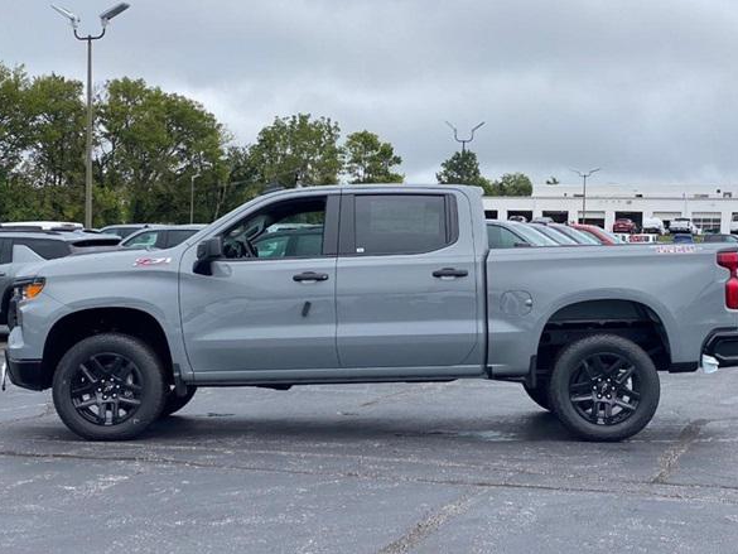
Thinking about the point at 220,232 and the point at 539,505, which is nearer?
the point at 539,505

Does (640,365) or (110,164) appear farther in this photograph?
(110,164)

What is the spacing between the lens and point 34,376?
860cm

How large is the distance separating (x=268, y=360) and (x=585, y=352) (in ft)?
7.91

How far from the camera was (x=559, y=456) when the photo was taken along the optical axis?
7.95m

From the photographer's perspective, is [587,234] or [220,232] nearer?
[220,232]

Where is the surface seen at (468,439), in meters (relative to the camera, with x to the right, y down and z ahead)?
(0.78, 1.28, 8.69)

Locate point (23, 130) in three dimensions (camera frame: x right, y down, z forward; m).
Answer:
(-21.99, -9.31, 70.44)

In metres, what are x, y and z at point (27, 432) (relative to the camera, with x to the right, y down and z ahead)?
(-2.82, 1.28, 9.14)

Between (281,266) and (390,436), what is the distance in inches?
65.3

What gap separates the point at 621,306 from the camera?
8510 mm

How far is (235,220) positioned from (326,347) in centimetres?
126

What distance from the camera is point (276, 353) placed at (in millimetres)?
8344

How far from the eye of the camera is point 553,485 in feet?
22.9

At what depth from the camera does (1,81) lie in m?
68.2

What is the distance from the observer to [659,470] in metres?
7.48

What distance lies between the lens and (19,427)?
9402 millimetres

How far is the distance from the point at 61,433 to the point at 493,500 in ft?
13.4

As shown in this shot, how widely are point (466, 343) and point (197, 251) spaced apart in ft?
7.06

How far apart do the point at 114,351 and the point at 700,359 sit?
176 inches

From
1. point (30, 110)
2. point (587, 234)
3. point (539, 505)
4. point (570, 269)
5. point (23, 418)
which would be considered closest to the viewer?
point (539, 505)

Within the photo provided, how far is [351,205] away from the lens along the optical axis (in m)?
8.62

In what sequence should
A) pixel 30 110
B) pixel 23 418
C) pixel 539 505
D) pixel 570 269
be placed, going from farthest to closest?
pixel 30 110 → pixel 23 418 → pixel 570 269 → pixel 539 505
